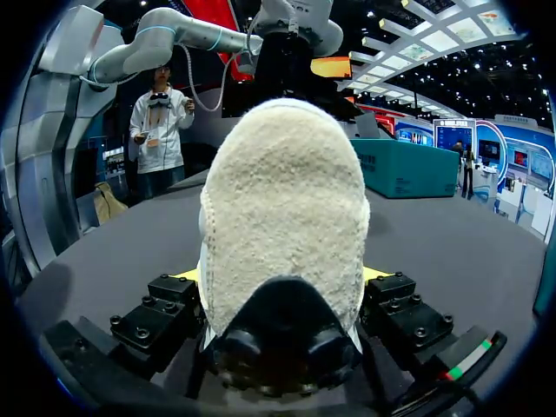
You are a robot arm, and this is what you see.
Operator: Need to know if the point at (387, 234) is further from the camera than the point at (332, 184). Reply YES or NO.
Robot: YES
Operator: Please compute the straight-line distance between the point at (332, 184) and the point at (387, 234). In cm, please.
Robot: 21.8 cm
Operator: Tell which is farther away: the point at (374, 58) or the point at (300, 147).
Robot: the point at (374, 58)
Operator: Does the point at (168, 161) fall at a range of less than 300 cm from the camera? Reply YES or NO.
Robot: YES
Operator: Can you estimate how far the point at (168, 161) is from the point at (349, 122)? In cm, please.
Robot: 242.7 cm
